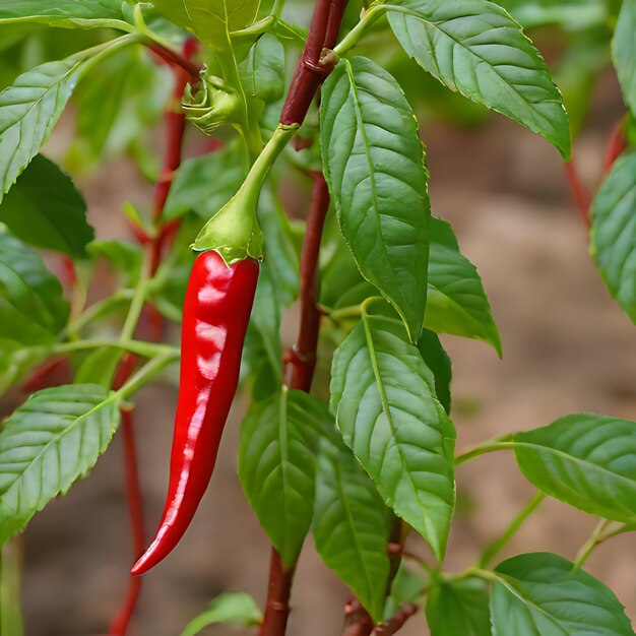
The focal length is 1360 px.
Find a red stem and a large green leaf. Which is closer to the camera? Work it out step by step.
Red stem: at (153, 246), depth ≈ 56.4 cm
Large green leaf: at (379, 181), depth ≈ 34.5 cm
Depths: 34.5 < 56.4
Closer: large green leaf
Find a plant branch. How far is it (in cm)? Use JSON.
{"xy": [510, 530], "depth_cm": 46.8}
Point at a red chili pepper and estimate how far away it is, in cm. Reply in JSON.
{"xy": [204, 388], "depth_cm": 37.8}
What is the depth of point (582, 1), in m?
0.63
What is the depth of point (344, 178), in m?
0.35
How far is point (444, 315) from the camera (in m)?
0.40
